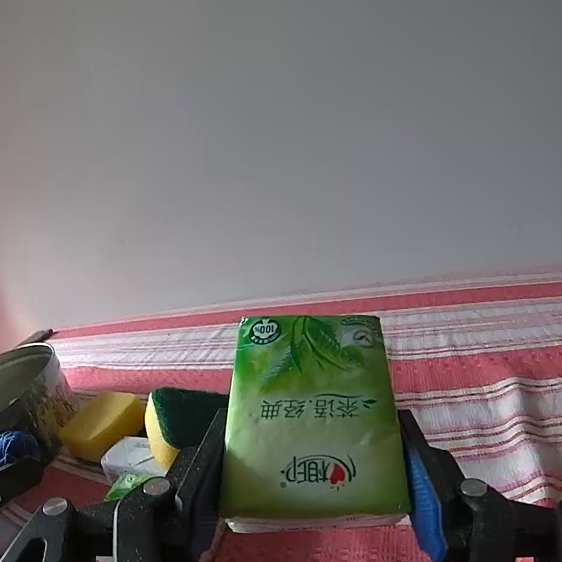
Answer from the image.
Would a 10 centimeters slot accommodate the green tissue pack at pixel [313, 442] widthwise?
Yes

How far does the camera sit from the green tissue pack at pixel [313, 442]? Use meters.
0.093 meters

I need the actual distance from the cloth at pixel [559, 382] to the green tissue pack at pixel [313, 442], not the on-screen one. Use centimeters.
23.3 centimeters

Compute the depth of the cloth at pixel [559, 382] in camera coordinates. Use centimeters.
22.6 centimeters

